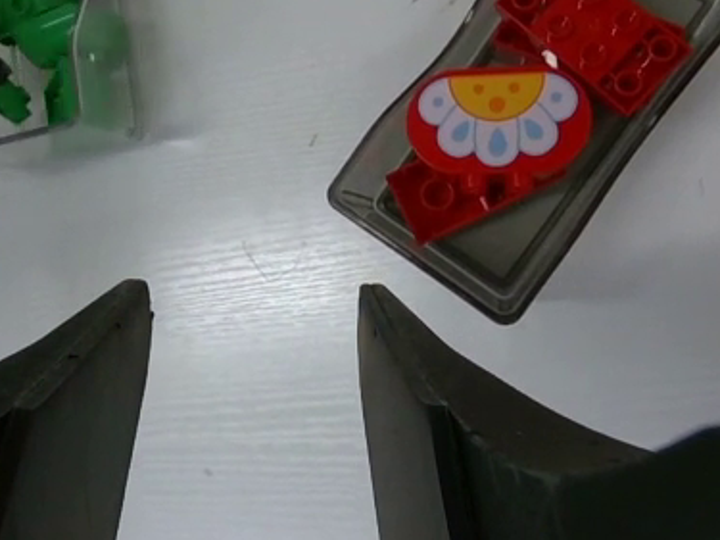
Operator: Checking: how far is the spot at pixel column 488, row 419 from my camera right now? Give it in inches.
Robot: about 3.3 in
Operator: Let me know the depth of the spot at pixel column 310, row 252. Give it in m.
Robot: about 0.342 m
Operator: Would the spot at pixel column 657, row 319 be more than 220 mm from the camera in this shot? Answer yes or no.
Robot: yes
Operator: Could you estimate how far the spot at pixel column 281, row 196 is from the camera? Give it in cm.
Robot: about 34.5 cm
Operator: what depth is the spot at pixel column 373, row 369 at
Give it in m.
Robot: about 0.125 m
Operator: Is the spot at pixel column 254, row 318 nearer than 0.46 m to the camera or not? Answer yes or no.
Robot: yes
